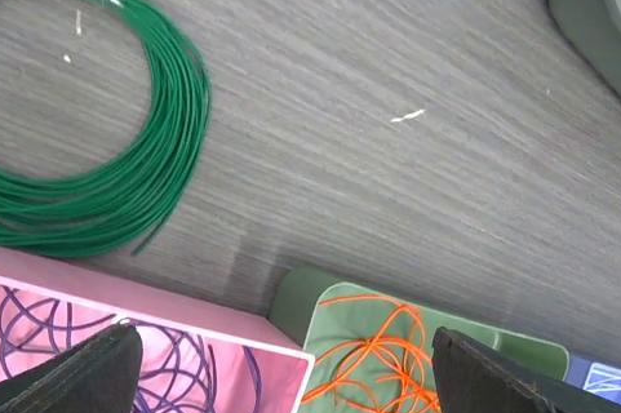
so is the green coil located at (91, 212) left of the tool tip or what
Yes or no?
yes
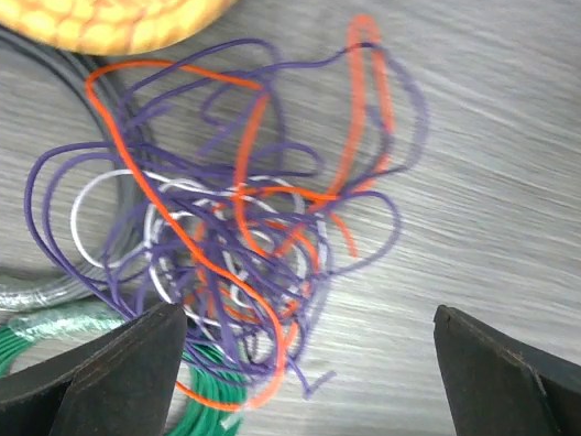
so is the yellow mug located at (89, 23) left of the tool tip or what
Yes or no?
yes
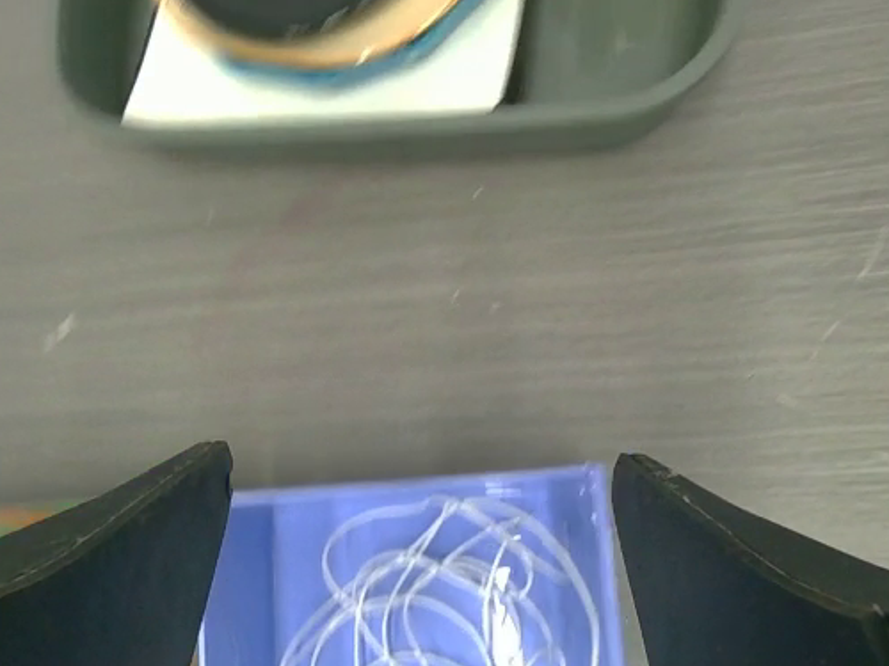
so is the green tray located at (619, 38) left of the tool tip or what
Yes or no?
no
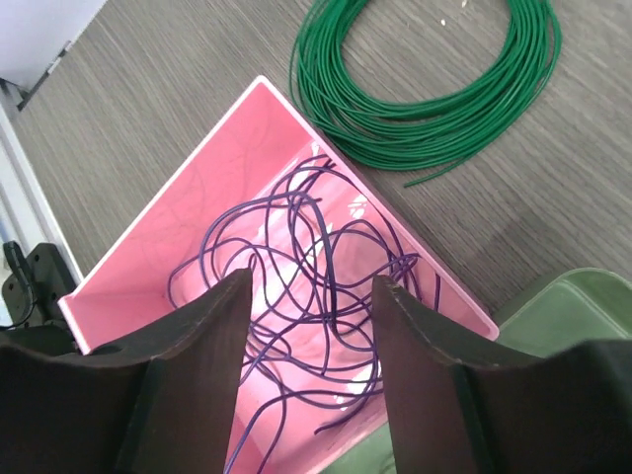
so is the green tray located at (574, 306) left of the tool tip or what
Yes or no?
no
